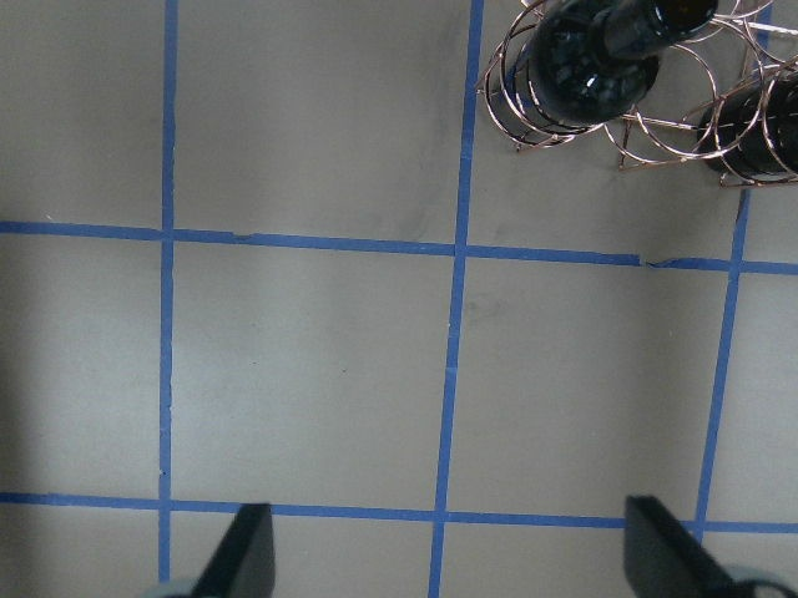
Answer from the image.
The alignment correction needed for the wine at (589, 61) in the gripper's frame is 3 inches to the right and 7 inches up.
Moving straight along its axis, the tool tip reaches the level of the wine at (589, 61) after 6 inches.
